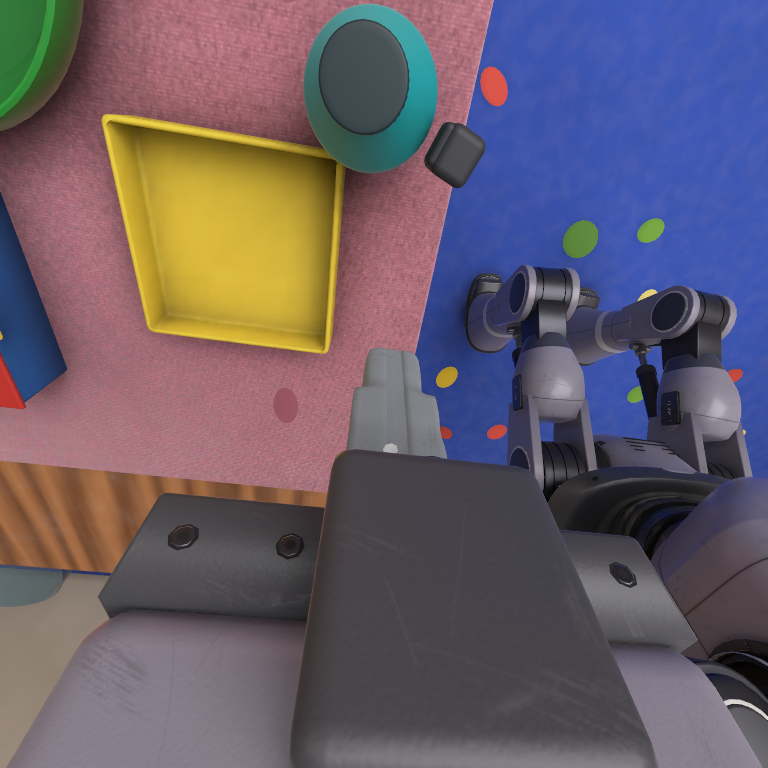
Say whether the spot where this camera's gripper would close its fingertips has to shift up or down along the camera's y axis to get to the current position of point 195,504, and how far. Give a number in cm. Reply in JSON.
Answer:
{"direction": "down", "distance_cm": 2.5}

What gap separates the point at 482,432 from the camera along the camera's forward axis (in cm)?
147.6

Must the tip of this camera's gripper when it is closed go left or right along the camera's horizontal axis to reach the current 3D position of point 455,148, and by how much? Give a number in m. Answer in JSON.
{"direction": "right", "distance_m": 0.035}

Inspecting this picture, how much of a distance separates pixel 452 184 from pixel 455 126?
26mm

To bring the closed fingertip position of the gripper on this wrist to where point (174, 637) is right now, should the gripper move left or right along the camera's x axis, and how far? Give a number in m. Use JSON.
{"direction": "left", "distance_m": 0.030}

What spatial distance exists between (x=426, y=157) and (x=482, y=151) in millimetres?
29

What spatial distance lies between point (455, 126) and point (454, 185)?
0.027 metres

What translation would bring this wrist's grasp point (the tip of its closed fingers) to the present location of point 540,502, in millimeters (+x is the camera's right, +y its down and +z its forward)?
(20, 19, -106)

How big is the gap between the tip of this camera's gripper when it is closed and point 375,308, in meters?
0.208

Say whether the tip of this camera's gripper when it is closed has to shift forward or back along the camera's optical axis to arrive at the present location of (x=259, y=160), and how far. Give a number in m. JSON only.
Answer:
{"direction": "forward", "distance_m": 0.128}

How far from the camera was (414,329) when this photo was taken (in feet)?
1.203

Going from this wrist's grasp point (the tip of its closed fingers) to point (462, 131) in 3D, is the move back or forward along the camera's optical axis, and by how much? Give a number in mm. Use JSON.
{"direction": "forward", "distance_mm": 32}

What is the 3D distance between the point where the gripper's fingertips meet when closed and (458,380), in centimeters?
121.0

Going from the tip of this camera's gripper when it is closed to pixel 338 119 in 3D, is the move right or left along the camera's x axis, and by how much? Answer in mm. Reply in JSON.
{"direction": "left", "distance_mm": 18}

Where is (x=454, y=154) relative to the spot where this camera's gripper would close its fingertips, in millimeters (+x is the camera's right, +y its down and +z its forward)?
(35, -116, 37)

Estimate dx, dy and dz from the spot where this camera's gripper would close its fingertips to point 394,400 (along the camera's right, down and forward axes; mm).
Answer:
(2, 8, -37)

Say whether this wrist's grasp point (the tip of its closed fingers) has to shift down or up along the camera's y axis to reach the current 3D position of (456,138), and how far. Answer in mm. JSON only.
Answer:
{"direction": "up", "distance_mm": 122}

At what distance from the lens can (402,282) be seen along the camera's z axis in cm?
34.0

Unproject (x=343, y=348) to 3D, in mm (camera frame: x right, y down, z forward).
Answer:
(-41, -36, 378)

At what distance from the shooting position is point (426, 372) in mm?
1321
